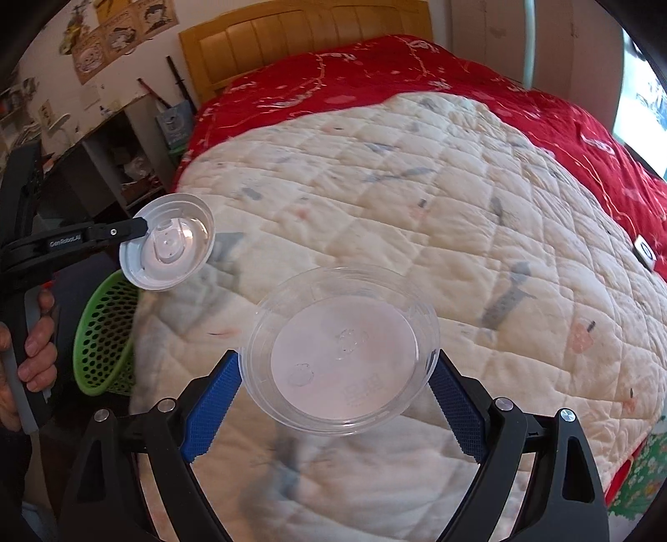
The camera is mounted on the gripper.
(1) Pixel x=344, y=124 and pixel x=498, y=389: which is further from the camera?
(a) pixel x=498, y=389
(b) pixel x=344, y=124
Solution: (b) pixel x=344, y=124
(2) Let me know the depth of pixel x=527, y=131.
(a) 94.0 cm
(b) 43.2 cm
Solution: (b) 43.2 cm
(3) Tell me how far into the scene pixel x=284, y=251 sits, measured from the camera.
(a) 5.6 cm
(b) 2.7 cm
(c) 11.6 cm
(d) 24.1 cm
Solution: (d) 24.1 cm
(4) What's the distance from my viewpoint to pixel x=439, y=488?
(a) 10.4 cm
(b) 5.0 cm
Solution: (a) 10.4 cm
(5) How distant is pixel x=527, y=131 from pixel x=284, y=251?
(a) 35.8 cm
(b) 69.0 cm
Solution: (b) 69.0 cm
(6) Let me know the depth of pixel x=426, y=214.
(a) 25.3 cm
(b) 6.6 cm
(c) 3.4 cm
(d) 12.9 cm
Solution: (a) 25.3 cm
(7) How much distance separates the camera from pixel x=145, y=247?
(a) 19.1 cm
(b) 31.8 cm
Solution: (a) 19.1 cm
(8) What's the length of the vector from pixel x=344, y=124 to pixel x=145, y=247?
(a) 39.7 cm
(b) 20.7 cm
Solution: (a) 39.7 cm
